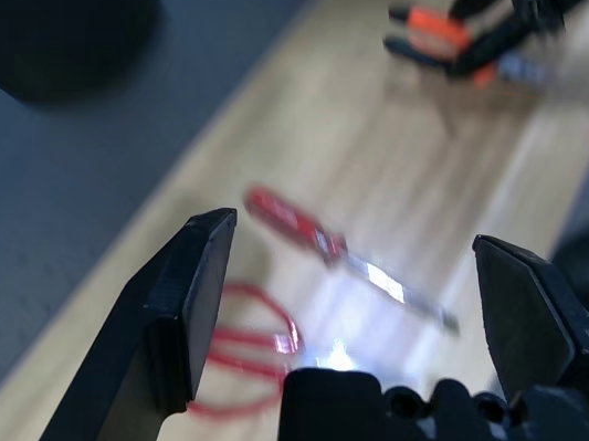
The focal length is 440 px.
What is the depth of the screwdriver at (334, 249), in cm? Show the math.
Physical size: about 19.5 cm
Edge pixels: (248, 193), (458, 331)
Size in the image = sqrt((458 - 248)^2 + (331 - 193)^2) = 251 px
Distance = focal length * physical size / size in the image = 440 * 19.5 / 251 = 34.2 cm
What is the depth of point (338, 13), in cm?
42.9
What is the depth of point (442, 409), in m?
0.06
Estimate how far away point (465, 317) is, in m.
0.30
